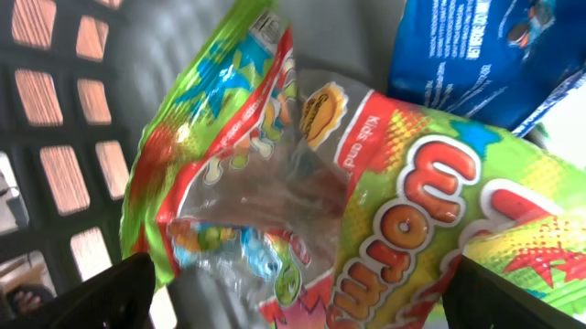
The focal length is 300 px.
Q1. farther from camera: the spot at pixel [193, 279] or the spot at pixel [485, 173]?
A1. the spot at pixel [193, 279]

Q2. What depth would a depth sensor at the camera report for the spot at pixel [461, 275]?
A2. around 3.4 in

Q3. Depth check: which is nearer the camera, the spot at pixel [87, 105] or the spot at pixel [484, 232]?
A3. the spot at pixel [484, 232]

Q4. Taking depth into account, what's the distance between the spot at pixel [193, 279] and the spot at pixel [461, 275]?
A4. around 5.2 in

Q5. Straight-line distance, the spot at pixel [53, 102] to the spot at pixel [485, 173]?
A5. around 6.2 in

